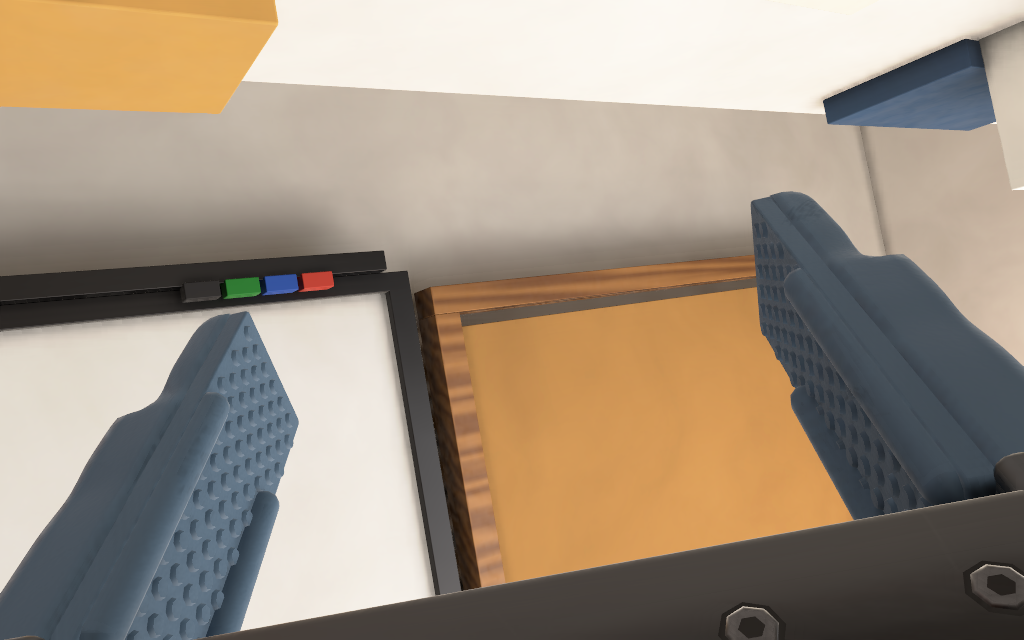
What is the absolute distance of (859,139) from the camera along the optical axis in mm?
2863

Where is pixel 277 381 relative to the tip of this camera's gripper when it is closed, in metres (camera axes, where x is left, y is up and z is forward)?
(0.046, -0.013, 0.004)

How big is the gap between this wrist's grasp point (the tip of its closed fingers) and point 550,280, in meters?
1.68

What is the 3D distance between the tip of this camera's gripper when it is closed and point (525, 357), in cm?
163.4

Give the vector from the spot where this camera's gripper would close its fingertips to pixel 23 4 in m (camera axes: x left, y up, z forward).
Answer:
(0.251, 0.162, 0.253)

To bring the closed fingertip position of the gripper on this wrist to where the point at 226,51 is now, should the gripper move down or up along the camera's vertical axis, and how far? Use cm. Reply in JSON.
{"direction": "up", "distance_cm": 16.9}

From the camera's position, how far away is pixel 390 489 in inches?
61.99

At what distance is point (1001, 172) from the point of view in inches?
98.46

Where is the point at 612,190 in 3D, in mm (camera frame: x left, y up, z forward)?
(-276, 355, 2167)

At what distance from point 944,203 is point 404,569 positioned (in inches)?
85.80

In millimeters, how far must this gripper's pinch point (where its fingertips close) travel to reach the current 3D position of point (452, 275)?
1707

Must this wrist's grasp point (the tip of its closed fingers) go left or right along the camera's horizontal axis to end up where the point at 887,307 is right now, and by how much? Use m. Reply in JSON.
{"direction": "right", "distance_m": 0.050}

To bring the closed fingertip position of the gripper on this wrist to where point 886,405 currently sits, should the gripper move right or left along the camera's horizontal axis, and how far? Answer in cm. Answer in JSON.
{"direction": "right", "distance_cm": 4.4}

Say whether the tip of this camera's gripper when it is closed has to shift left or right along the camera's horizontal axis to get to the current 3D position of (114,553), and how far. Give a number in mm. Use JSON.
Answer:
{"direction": "left", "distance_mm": 49}

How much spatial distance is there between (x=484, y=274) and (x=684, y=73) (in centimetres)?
104.5

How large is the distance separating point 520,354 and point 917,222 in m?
1.74

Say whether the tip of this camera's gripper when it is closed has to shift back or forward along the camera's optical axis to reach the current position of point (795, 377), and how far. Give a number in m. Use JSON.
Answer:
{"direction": "back", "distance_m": 0.019}

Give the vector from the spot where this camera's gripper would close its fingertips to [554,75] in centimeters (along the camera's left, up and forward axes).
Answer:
(-4.6, 25.9, 68.5)

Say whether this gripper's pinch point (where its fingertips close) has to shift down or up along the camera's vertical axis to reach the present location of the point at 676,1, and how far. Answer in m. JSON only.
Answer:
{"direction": "up", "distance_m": 0.285}

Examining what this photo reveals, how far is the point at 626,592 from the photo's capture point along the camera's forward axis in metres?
0.06
